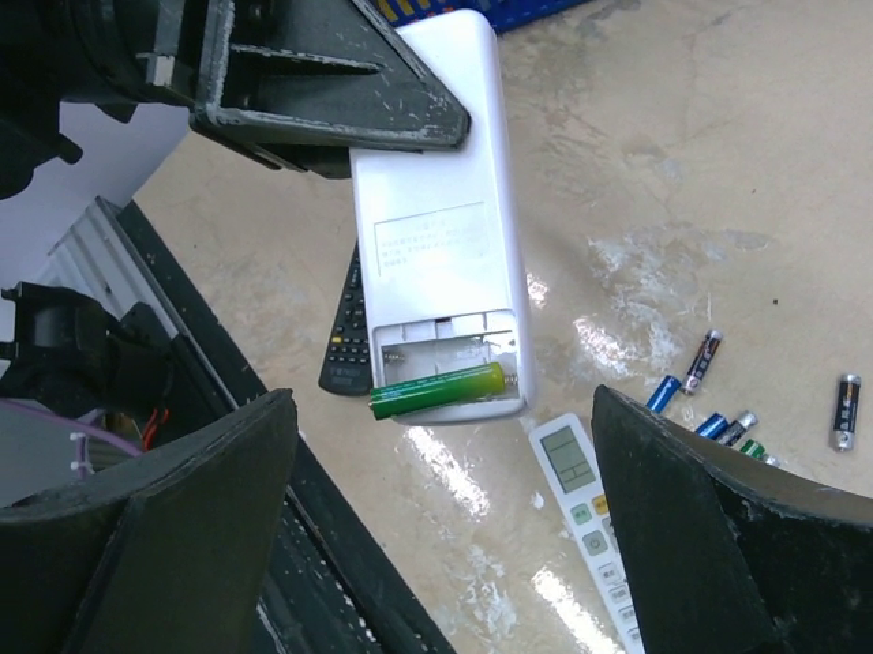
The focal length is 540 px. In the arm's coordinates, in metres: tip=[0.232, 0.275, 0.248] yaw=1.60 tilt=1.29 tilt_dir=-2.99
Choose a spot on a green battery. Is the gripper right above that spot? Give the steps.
Green battery: pixel (438, 390)
Where the gripper would land: (472, 418)
Gap right in the picture: about -0.008 m
Gap up in the picture: about 0.008 m
Picture right, in the arm's axes = (cos(yaw), sin(yaw)) = (cos(1.60), sin(1.60)) = (-0.029, 1.000)
Picture up, in the arm's axes = (-sin(yaw), cos(yaw)) = (-1.000, -0.029)
Move = gap right * picture right + gap up * picture up = -0.008 * (-0.029, 1.000) + 0.008 * (-1.000, -0.029) = (-0.008, -0.008) m
Goal = tip + move = (0.232, 0.275) + (-0.008, -0.008) = (0.224, 0.267) m
Length of the move = sqrt((-0.008)^2 + (-0.008)^2) = 0.011 m
Lined up (within 0.02 m)? 0.011 < 0.02, so yes
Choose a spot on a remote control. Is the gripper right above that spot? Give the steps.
Remote control: pixel (438, 206)
Where the gripper would land: (472, 418)
Gap right in the picture: about 0.000 m
Gap up in the picture: about 0.062 m
Picture right, in the arm's axes = (cos(yaw), sin(yaw)) = (cos(1.60), sin(1.60)) = (-0.029, 1.000)
Picture up, in the arm's axes = (-sin(yaw), cos(yaw)) = (-1.000, -0.029)
Move = gap right * picture right + gap up * picture up = 0.000 * (-0.029, 1.000) + 0.062 * (-1.000, -0.029) = (-0.062, -0.002) m
Goal = tip + move = (0.232, 0.275) + (-0.062, -0.002) = (0.170, 0.273) m
Length of the move = sqrt((-0.062)^2 + (-0.002)^2) = 0.062 m
Lined up (within 0.02 m)? 0.062 >= 0.02, so no
